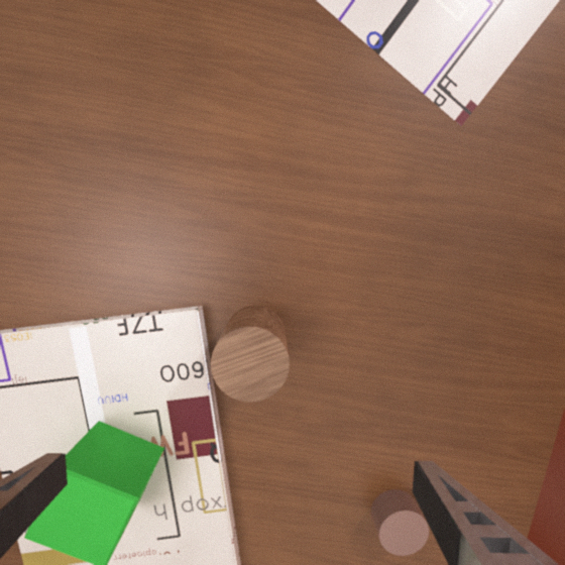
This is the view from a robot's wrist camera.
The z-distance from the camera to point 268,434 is twenty-one centimetres.
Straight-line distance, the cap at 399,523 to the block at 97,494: seventeen centimetres.
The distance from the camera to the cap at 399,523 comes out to twenty centimetres.
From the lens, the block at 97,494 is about sixteen centimetres away.
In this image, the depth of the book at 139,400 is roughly twenty centimetres.
